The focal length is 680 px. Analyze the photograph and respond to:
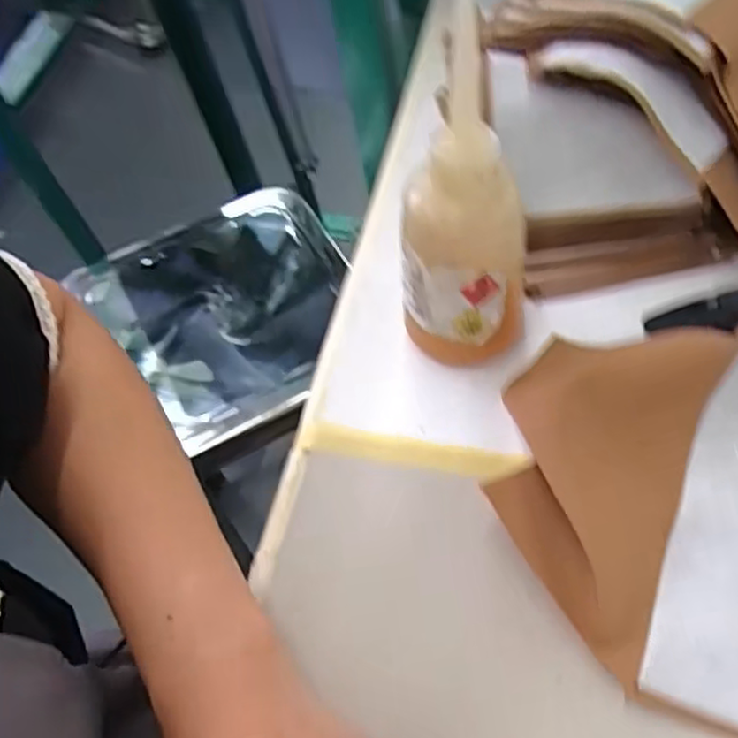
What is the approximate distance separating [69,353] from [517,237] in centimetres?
20.9

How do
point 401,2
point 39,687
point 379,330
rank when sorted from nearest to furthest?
point 39,687
point 379,330
point 401,2

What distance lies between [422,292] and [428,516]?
10.8 cm

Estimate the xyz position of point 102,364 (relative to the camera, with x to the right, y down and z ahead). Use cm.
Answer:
(-12.0, 0.1, 34.1)

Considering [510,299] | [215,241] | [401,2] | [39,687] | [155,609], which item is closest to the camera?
[39,687]

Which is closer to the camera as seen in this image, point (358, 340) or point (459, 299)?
point (459, 299)

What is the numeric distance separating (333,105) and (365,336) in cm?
92.3

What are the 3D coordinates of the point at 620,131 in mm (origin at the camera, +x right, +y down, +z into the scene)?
(138, -127, 381)

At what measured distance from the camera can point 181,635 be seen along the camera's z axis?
0.263m

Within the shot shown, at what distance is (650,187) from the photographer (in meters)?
0.379

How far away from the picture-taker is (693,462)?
0.988 feet

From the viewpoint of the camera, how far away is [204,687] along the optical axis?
249 mm

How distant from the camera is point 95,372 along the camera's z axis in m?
0.334

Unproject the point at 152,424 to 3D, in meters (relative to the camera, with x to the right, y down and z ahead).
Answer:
(-0.097, 0.028, 0.331)

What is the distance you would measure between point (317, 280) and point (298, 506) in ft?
1.453

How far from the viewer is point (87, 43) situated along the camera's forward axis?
232.3 centimetres

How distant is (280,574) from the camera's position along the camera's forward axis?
1.016 feet

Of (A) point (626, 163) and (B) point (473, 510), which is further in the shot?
(A) point (626, 163)

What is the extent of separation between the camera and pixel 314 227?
32.11 inches

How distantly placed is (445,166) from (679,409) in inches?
6.03

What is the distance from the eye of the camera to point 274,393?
678mm

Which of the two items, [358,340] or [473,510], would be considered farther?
[358,340]

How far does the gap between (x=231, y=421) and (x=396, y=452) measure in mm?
368
